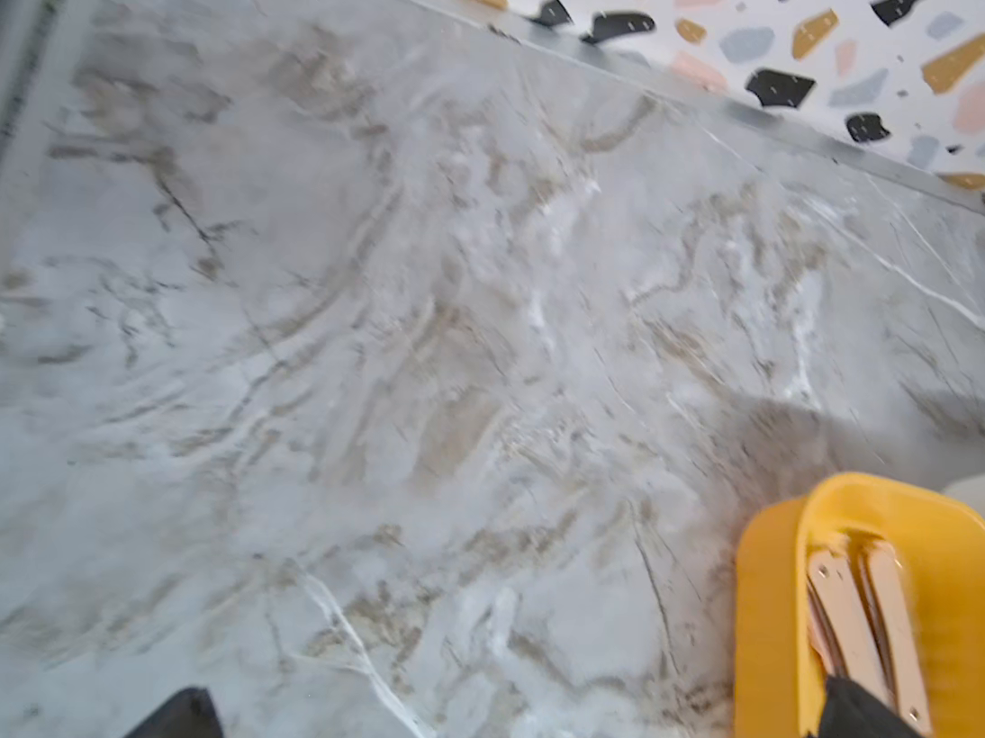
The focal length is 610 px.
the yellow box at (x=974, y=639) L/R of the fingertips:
right
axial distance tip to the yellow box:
18.2 cm
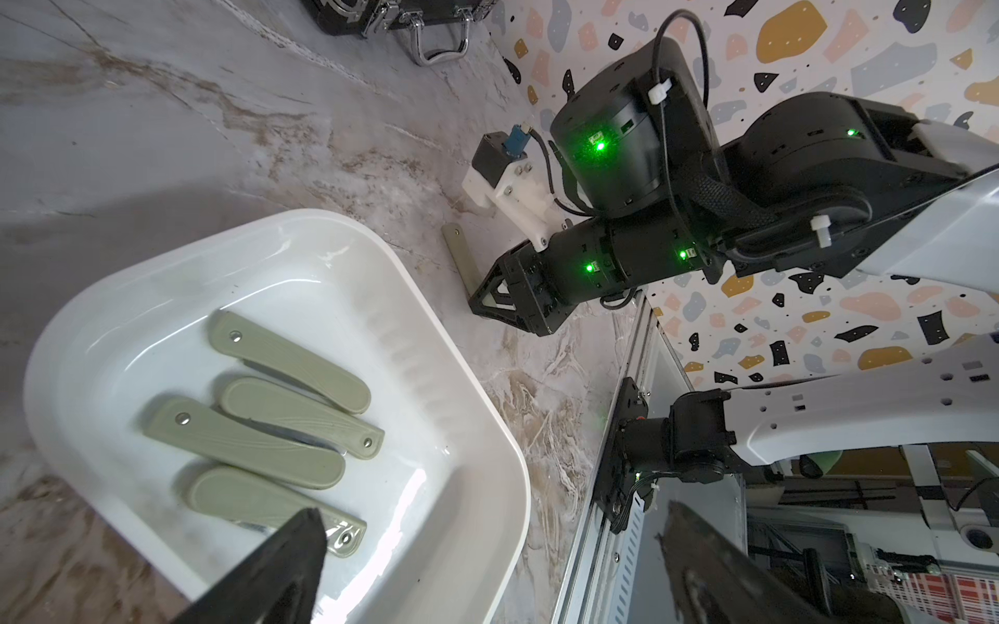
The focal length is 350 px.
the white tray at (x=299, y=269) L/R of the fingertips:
left
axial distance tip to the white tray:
15.9 cm
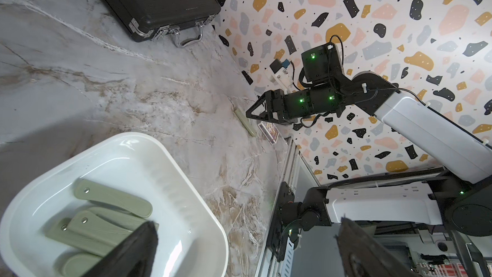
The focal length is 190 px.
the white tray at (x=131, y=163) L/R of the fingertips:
left
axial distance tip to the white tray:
16.9 cm
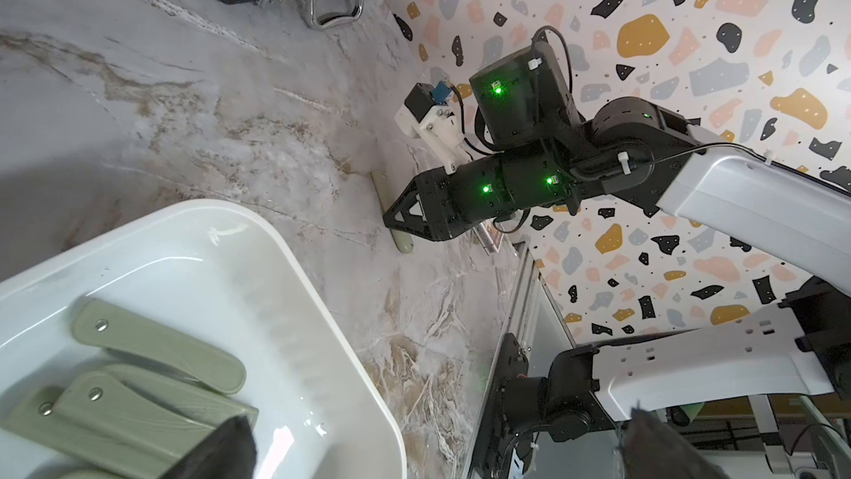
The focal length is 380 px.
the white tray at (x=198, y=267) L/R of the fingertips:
left
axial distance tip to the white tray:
15.6 cm
